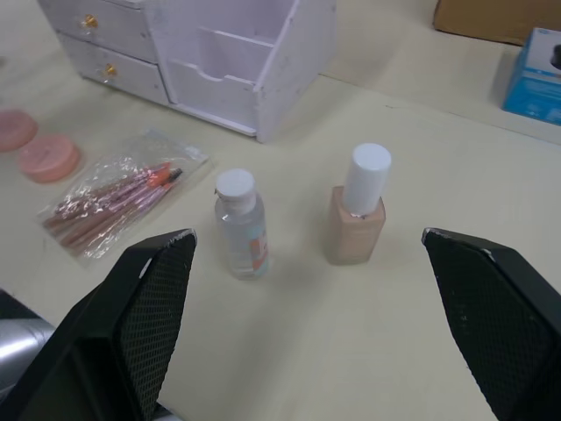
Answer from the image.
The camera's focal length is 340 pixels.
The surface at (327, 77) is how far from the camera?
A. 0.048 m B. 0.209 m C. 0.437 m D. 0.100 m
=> C. 0.437 m
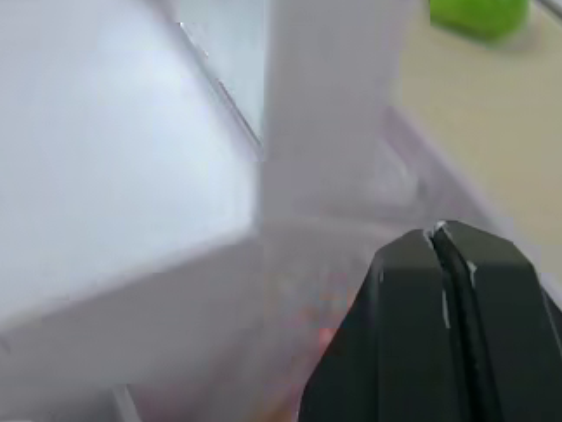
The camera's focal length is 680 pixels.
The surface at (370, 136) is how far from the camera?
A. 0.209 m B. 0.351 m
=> A. 0.209 m
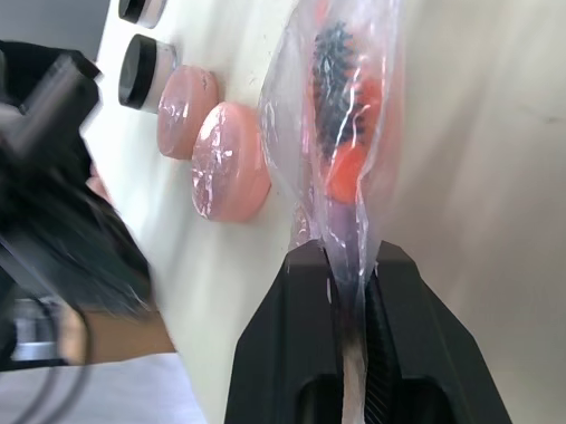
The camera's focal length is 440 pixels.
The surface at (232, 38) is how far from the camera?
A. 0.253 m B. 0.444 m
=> A. 0.253 m
